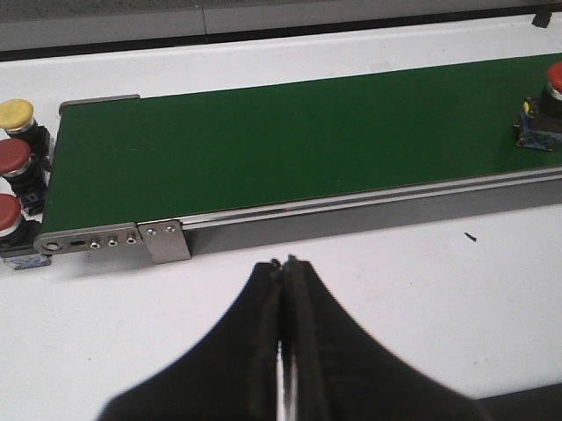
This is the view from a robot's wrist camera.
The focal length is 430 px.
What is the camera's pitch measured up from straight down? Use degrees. 33 degrees
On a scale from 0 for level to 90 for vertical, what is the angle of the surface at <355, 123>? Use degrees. 0 degrees
